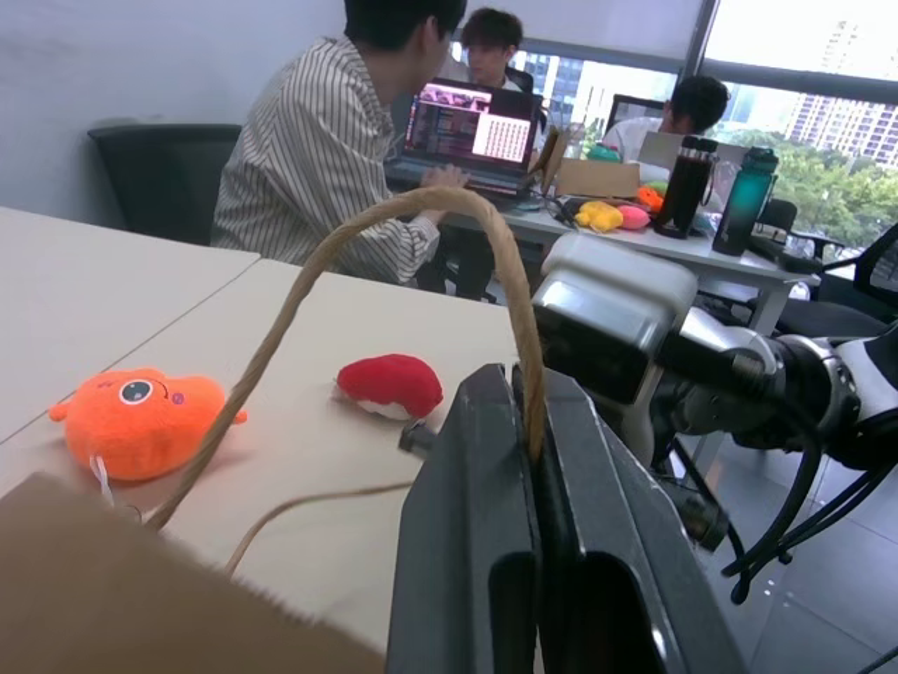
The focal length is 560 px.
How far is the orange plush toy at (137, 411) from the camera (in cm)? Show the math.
True size ≈ 6.6 cm
Endpoints: (137, 369), (137, 479)
Size in the image = 479 − 369 = 110 px
Depth = focal length × true size ÷ size in the image = 560 × 6.6 ÷ 110 = 33.6 cm
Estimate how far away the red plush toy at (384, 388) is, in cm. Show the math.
True size ≈ 7.3 cm
Endpoints: (344, 395), (437, 381)
Size in the image = √((437 − 344)² + (395 − 381)²) = 94 px
Depth = focal length × true size ÷ size in the image = 560 × 7.3 ÷ 94 = 43.5 cm
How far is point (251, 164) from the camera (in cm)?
105.3
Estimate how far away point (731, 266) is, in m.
1.064
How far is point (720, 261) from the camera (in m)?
1.067
